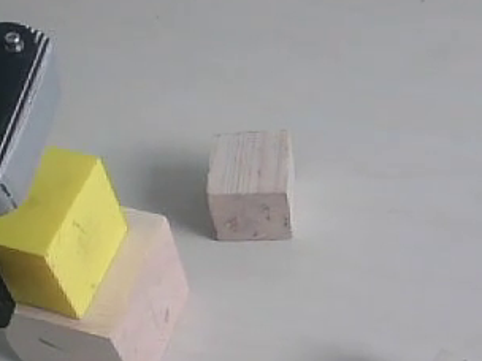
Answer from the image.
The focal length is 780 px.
How wide do my fingers need to spread to hold the smallest wood cube at column 251, row 163 (inches)? Format: JSON
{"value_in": 2.0}
Which of the smallest wood cube at column 251, row 163 and the yellow cube at column 57, row 243 is the camera farther from? Format: JSON
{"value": "smallest wood cube"}
